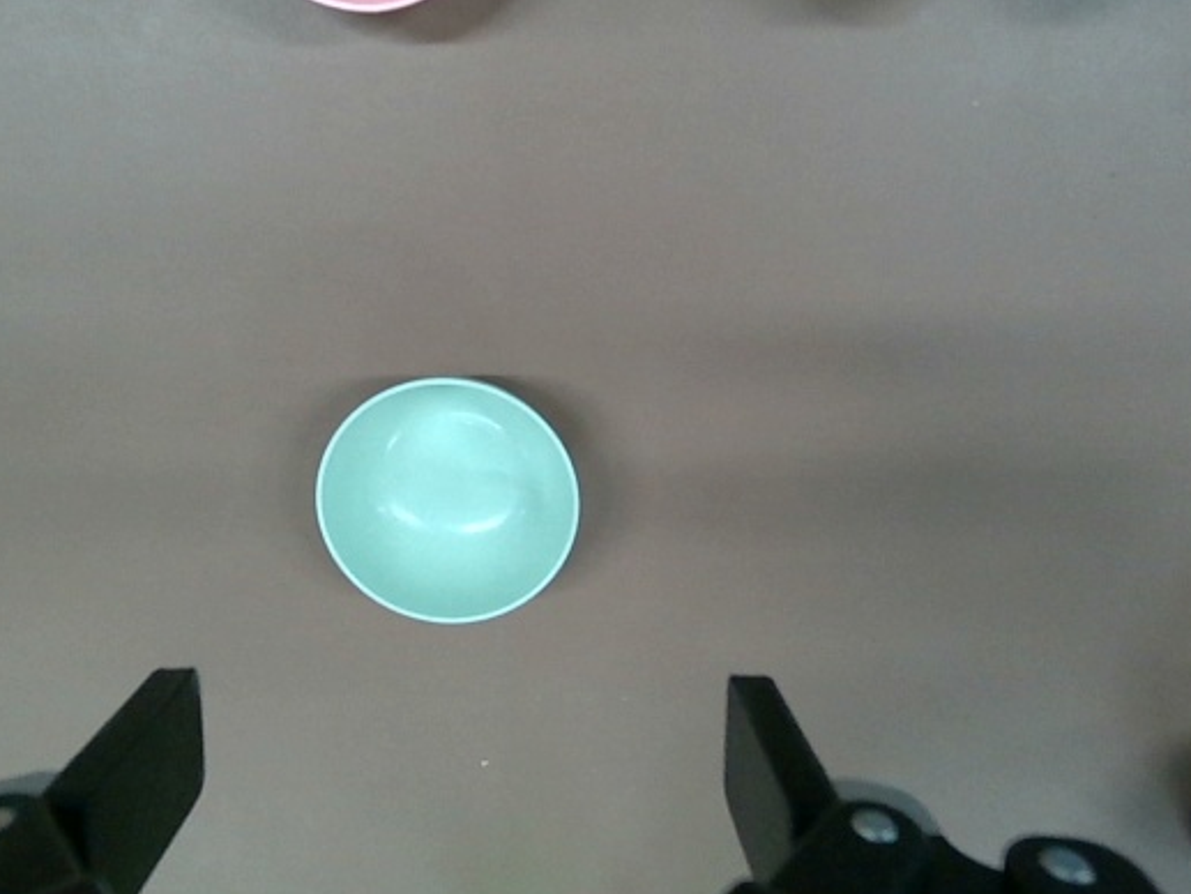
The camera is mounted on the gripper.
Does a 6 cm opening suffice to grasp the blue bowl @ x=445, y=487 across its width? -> no
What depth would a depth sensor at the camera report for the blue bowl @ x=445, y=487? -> 50 cm
